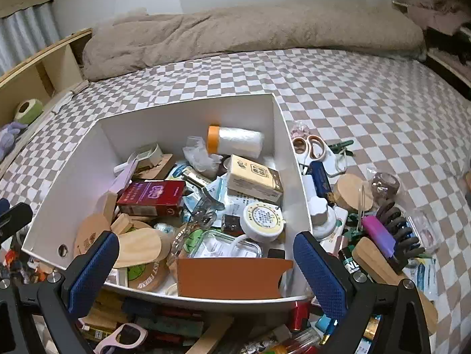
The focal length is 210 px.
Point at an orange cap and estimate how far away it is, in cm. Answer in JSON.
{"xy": [213, 134], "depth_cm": 29.7}
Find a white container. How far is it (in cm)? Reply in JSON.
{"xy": [87, 174], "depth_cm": 30.6}
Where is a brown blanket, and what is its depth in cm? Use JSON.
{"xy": [133, 43], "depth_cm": 80.7}
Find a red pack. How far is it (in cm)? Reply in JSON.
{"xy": [159, 197], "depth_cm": 26.7}
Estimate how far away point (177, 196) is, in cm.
26.4
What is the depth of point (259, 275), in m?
0.162
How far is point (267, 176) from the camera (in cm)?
26.4
